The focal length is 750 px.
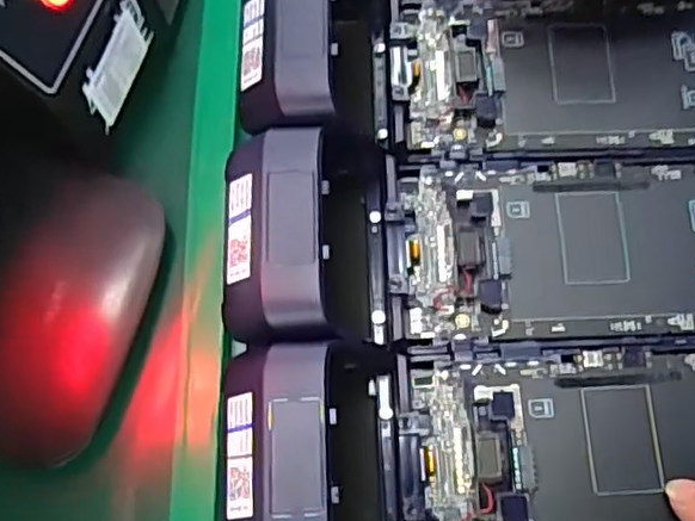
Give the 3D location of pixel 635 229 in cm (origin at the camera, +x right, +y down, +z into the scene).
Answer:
(11.6, -1.3, 29.7)

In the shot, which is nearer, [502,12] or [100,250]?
[100,250]

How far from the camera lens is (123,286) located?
0.971 ft

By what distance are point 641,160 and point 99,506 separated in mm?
254

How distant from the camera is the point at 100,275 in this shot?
29.4 cm

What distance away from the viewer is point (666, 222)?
0.30 metres

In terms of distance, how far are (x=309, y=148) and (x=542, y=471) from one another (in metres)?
0.14

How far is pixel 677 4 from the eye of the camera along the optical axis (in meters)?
0.34

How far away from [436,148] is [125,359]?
151mm

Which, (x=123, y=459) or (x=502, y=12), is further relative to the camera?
(x=502, y=12)

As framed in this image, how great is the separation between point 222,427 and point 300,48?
0.467 feet

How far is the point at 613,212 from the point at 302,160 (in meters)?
0.13

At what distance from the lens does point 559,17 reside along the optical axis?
1.104 ft

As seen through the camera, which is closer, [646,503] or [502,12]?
[646,503]

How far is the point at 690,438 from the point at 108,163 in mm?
249

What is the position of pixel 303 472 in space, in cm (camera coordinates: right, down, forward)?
(-1.4, 6.7, 23.1)

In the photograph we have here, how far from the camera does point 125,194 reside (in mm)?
306

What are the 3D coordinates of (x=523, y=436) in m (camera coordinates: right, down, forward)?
(0.064, 0.065, 0.267)

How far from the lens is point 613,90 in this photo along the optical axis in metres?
0.32

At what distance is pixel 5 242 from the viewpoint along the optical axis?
28.9 cm

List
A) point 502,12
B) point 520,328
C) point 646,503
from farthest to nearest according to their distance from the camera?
point 502,12, point 520,328, point 646,503

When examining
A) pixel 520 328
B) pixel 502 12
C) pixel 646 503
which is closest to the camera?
pixel 646 503

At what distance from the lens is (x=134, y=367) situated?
29.3cm
